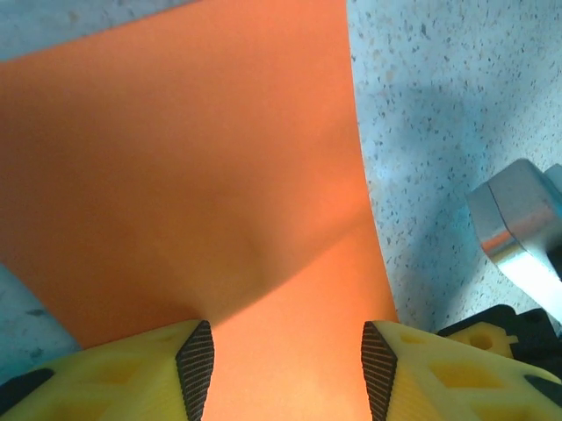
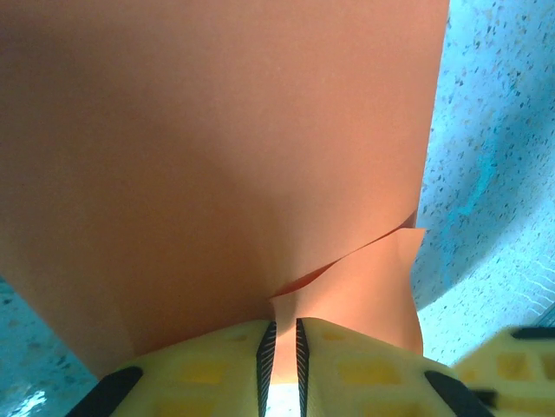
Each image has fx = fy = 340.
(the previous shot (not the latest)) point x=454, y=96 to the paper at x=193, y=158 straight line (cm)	12.7
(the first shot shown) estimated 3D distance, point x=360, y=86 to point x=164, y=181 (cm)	7.3
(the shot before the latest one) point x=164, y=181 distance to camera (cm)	8.1
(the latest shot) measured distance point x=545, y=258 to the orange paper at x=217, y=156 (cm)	28.6
